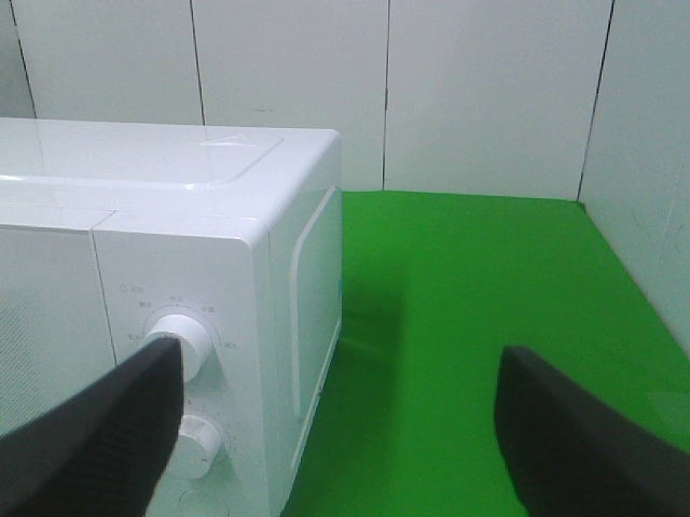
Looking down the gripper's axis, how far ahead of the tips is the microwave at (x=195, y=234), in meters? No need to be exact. Approx. 0.18 meters
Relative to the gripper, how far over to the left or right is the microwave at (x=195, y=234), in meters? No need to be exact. Left 0.08 meters
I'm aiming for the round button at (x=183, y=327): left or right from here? Left
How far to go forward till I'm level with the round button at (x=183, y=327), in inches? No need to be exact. Approx. 7 inches
